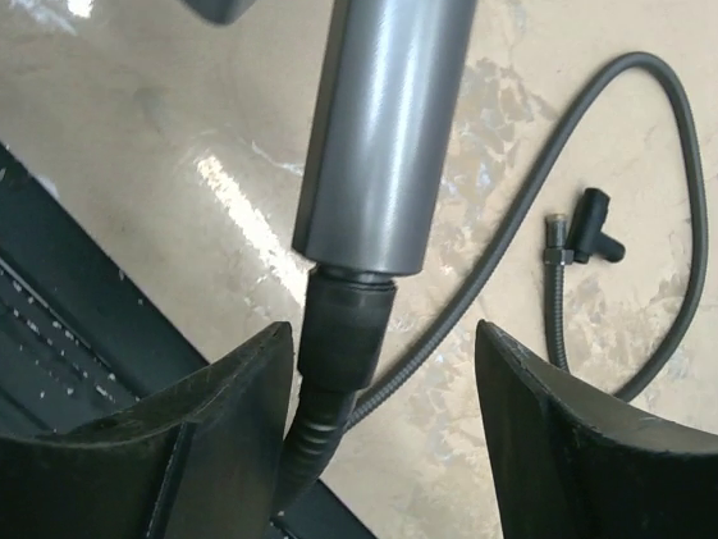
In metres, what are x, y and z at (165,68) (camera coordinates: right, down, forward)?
(-0.108, -0.112, 0.286)

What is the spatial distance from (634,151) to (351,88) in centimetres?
44.9

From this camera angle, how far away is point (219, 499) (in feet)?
0.271

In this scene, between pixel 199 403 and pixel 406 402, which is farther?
pixel 406 402

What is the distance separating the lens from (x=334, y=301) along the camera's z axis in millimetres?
119

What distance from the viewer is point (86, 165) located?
27.4 centimetres

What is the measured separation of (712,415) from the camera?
569mm

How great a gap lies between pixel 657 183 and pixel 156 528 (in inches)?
21.52

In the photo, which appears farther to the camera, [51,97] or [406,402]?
[406,402]

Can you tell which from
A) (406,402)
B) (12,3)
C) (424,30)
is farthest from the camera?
(406,402)

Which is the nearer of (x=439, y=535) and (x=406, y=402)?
(x=406, y=402)

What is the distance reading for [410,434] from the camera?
379mm

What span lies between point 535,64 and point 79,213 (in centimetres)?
34.9

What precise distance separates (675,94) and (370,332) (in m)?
0.504

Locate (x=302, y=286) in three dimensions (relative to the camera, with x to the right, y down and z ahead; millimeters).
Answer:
(-36, 11, 332)

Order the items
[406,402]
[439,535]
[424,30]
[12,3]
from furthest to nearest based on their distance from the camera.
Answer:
[439,535] > [406,402] > [12,3] > [424,30]

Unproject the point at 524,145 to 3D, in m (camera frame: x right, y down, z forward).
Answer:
(0.136, -0.102, 0.406)

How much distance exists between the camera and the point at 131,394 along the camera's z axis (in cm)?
28.9

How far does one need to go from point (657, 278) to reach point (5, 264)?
21.25 inches

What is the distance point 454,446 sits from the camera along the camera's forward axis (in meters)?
0.400

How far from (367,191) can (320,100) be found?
0.97 inches

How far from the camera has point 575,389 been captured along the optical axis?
3.55 inches

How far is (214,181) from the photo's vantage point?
30.3cm
